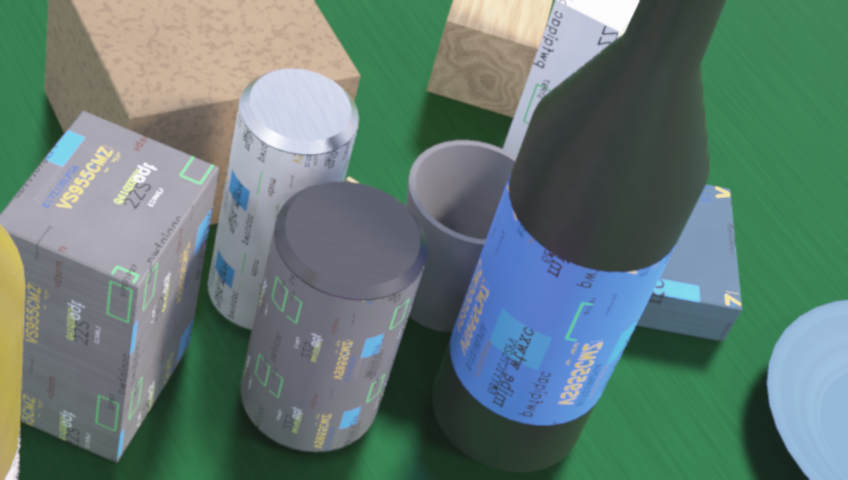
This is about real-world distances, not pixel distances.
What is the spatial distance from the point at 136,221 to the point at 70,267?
3.3 centimetres

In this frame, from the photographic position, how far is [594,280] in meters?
0.649

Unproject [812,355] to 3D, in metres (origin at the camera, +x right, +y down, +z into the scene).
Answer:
(0.203, 0.060, 0.828)

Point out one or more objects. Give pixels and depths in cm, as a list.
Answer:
- cube [489, 52]: 88.8 cm
- can [270, 168]: 68.9 cm

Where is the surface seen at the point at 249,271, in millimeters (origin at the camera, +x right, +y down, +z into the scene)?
(-82, 15, 741)

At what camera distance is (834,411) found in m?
0.817

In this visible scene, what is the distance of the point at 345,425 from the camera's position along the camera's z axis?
0.722 meters

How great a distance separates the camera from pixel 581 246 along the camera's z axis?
2.086 ft

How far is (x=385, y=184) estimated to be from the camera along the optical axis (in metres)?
0.861

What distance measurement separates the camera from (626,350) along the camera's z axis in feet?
2.689

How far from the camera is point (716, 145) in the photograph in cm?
94.0

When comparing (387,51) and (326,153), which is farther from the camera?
(387,51)

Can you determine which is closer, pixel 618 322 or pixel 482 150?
pixel 618 322

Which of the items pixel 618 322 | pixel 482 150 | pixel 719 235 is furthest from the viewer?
pixel 719 235

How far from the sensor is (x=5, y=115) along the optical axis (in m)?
0.836

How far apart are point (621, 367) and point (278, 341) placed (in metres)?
0.208

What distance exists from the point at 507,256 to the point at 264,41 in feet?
0.626

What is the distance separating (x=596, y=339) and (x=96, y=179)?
0.222 meters
